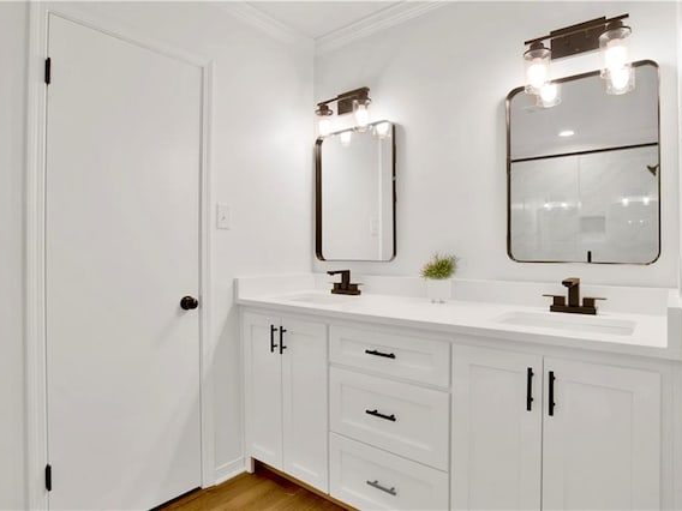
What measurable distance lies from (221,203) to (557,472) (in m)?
1.77

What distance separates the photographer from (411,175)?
2.28m

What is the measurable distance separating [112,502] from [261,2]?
2.39 meters

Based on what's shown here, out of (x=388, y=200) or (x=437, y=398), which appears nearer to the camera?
(x=437, y=398)

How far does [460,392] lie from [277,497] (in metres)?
1.10

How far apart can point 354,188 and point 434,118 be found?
58 cm

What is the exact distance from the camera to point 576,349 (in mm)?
1243

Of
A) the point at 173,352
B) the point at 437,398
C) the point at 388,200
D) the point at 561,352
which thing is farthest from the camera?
the point at 388,200

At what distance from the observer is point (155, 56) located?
6.32 ft

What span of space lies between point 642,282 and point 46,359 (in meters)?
2.25

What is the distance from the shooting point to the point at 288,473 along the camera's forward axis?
79.3 inches

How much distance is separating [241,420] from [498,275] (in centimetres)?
147

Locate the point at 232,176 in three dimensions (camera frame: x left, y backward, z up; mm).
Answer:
(547, -2220, 397)

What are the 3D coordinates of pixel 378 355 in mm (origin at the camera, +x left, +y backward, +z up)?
(-146, -1670, -384)

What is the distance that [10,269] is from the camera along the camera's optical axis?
153 centimetres

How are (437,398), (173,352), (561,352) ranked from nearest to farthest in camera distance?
(561,352) < (437,398) < (173,352)

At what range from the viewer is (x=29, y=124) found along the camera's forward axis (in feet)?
5.12

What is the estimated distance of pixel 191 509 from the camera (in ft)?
6.33

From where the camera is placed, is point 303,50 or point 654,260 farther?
point 303,50

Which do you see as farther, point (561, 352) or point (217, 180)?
point (217, 180)

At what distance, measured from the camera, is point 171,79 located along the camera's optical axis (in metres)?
1.98

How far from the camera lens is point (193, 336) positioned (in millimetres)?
2083

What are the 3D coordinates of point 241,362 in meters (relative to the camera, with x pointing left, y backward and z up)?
(0.51, -2.25, -0.55)
